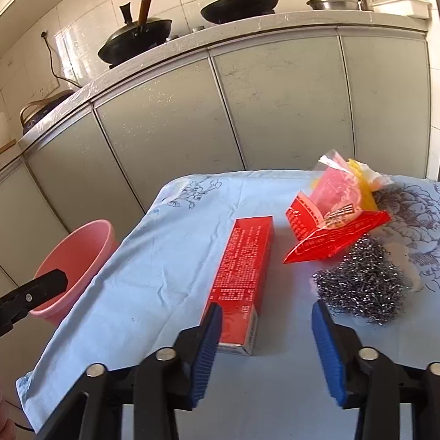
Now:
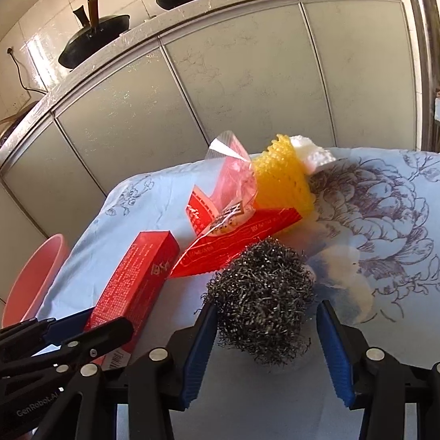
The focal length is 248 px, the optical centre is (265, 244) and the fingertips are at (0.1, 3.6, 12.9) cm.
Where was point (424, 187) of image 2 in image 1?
out of view
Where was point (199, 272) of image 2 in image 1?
[309, 259]
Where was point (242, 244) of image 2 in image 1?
[346, 238]
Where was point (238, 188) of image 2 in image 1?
[345, 193]
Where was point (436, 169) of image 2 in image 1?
out of view
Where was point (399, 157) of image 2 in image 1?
[430, 185]
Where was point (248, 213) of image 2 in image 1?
[357, 213]
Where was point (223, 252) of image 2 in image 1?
[331, 243]
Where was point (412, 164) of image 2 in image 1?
out of view
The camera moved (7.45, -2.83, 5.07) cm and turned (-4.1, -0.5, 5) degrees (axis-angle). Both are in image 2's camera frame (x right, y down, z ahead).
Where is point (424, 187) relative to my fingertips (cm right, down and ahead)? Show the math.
Same point in image 1: out of view, so can't triangulate
Depth by eye ≈ 16.5 cm
Right of the camera ≈ 12.6 cm
Down from the camera ≈ -4.5 cm
From the fingertips = (right, down, depth) − fingertips = (12.6, -4.5, 16.5) − (0.1, 3.6, 12.9) = (12.5, -8.1, 3.6) cm
Between the fingers? no
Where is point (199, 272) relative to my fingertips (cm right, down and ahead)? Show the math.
Same point in image 1: (309, 259)
Lens distortion: small
Corrected for the turn = (309, 259) rotated by (4.1, 0.5, -5) degrees = (312, 237)
Parallax in x = 312 − 199 = 113 px
Pixels from centre = 312 − 265 = 47 px
Depth = (focal length × move right − pixels from centre × move ahead) / parallax = (248 × 7.45 − 47 × 5.07) / 113 = (1847.6 − 238.29) / 113 = 1609.31 / 113 = 14.2 cm
Right of the camera = (x − centre x) × depth / focal length = (199 − 265) × 14.2 / 248 = -3.8 cm
Down from the camera = (y − centre y) × depth / focal length = (272 − 244) × 14.2 / 248 = 1.6 cm
From the fingertips = (right, down, depth) − fingertips = (-3.8, 1.6, 14.2) − (0.1, 3.6, 12.9) = (-3.9, -2.0, 1.3) cm
Between the fingers? no
